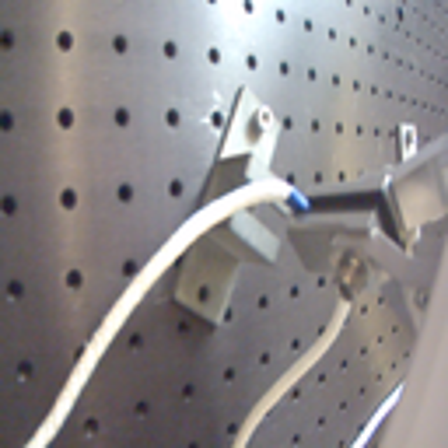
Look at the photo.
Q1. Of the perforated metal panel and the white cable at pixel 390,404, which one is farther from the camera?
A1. The farther one is the white cable.

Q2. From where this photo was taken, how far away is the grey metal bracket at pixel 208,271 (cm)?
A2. It's about 17.2 cm away.

